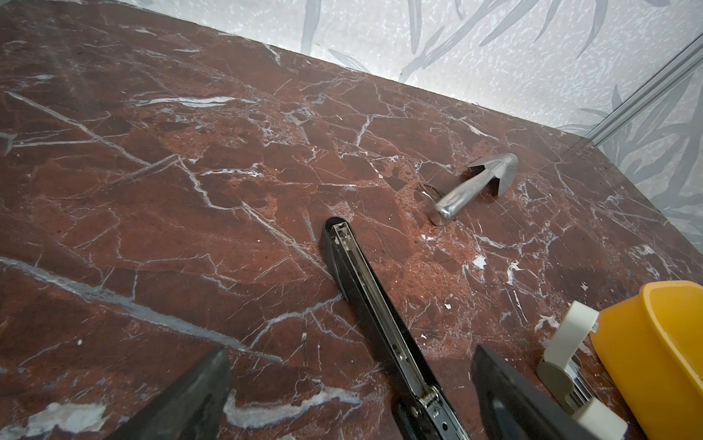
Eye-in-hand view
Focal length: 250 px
Prompt: Along the approach direction, how far must the gripper still advance to reach the shiny metal trowel at (x=499, y=165)? Use a full sentence.
Response: Moving straight along its axis, the tool tip reaches the level of the shiny metal trowel at (x=499, y=165) after 29.5 centimetres.

Prompt: Teleop check — nudging the hand 6 centimetres forward, would it still be short of the yellow tray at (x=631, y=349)?
Response: Yes

Prompt: Looking at the image, how far left or right of the fingertips is the shiny metal trowel at (x=499, y=165)? Use a full sentence.
Response: The lateral offset of the shiny metal trowel at (x=499, y=165) from the gripper fingertips is 22.5 centimetres right.

